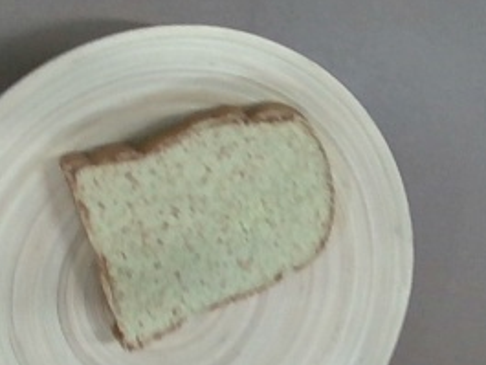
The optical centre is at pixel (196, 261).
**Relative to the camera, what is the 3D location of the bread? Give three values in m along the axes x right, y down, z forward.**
(0.002, -0.021, 0.393)

